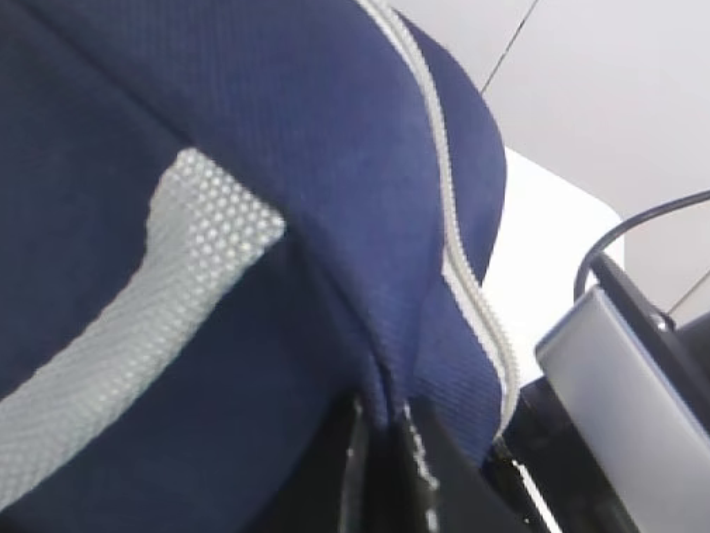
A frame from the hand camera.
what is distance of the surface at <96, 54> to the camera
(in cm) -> 10.3 cm.
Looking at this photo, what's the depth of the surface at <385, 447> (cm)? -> 10.5 cm.
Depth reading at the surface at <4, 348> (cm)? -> 12.5 cm.
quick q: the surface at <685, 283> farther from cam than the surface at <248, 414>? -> Yes.
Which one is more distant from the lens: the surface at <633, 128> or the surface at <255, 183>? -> The surface at <633, 128>.
